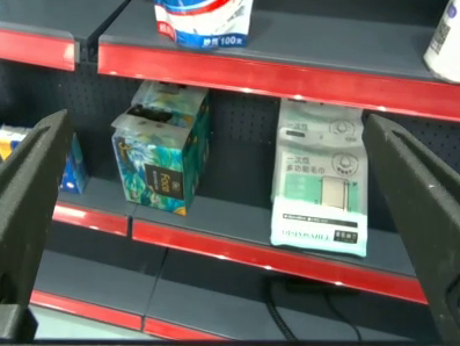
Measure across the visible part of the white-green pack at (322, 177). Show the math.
True size ≈ 16.8 cm
Opposite edges: (274, 174), (366, 181)
Size in the image = sqrt((366 - 274)^2 + (181 - 174)^2) = 92 px
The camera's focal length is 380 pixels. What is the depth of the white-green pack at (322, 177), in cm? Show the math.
Depth = focal length * true size / size in the image = 380 * 16.8 / 92 = 69.4 cm
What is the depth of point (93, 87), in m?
0.837
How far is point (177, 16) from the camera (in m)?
0.458
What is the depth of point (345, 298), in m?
0.963
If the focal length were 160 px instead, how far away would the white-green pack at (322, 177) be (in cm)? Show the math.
Depth = focal length * true size / size in the image = 160 * 16.8 / 92 = 29.2 cm
